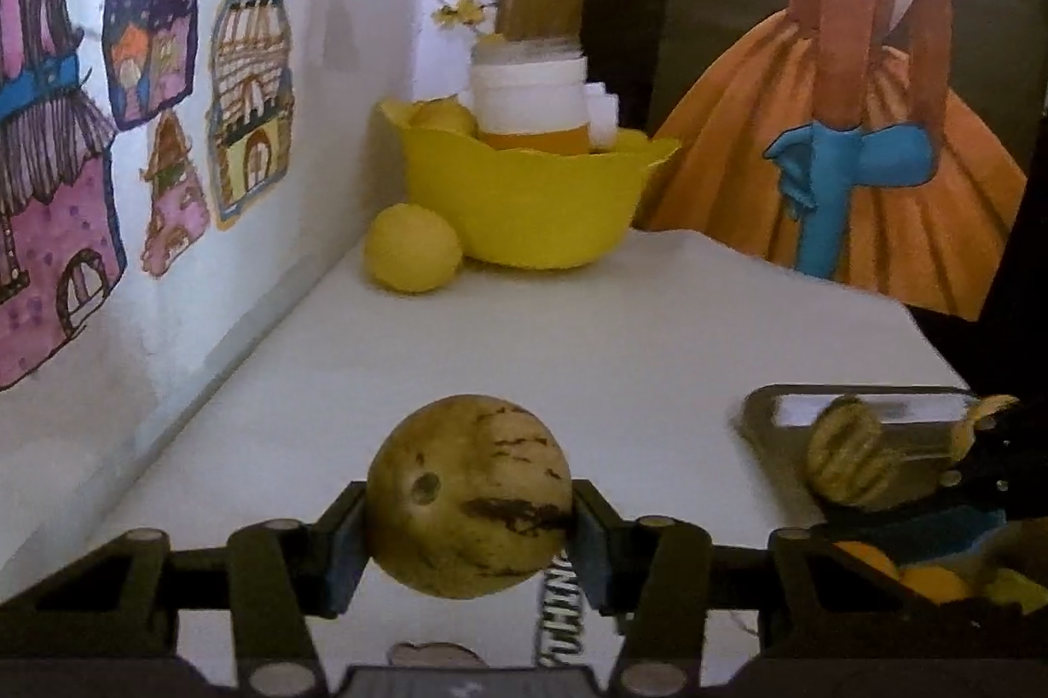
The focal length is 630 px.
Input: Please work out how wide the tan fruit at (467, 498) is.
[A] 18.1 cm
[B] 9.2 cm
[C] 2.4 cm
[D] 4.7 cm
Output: [D]
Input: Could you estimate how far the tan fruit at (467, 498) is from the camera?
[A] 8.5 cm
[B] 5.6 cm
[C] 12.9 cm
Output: [C]
